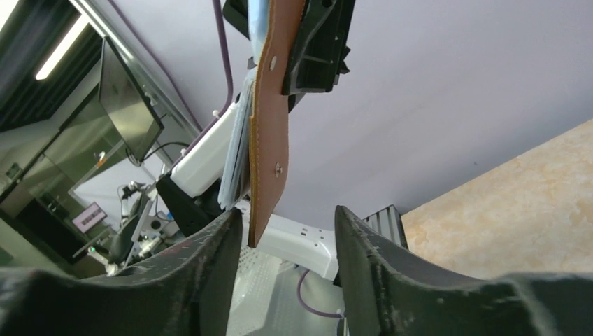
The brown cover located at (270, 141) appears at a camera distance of 14 centimetres.
